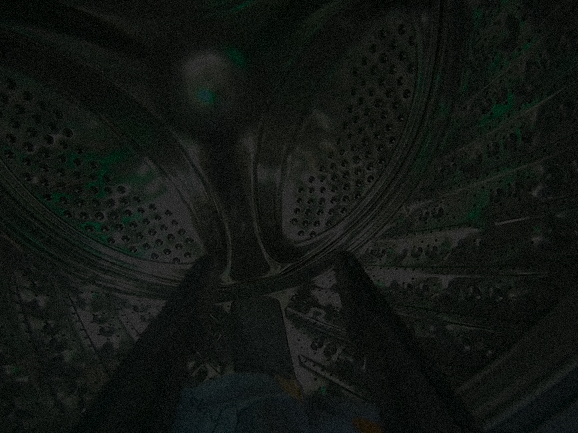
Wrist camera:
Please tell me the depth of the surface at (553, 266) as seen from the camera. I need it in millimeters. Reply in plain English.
The distance from the camera to the surface at (553, 266) comes out to 219 mm.
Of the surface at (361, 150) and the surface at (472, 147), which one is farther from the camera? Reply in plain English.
Out of the surface at (472, 147) and the surface at (361, 150), the one further from the camera is the surface at (361, 150).
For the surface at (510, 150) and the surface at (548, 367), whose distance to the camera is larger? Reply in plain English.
Looking at the surface at (510, 150) and the surface at (548, 367), the one further back is the surface at (510, 150).
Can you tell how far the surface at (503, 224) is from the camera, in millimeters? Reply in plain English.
The camera is separated from the surface at (503, 224) by 264 mm.
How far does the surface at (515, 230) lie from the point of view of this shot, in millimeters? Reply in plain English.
From where the picture was taken, the surface at (515, 230) is about 253 mm away.
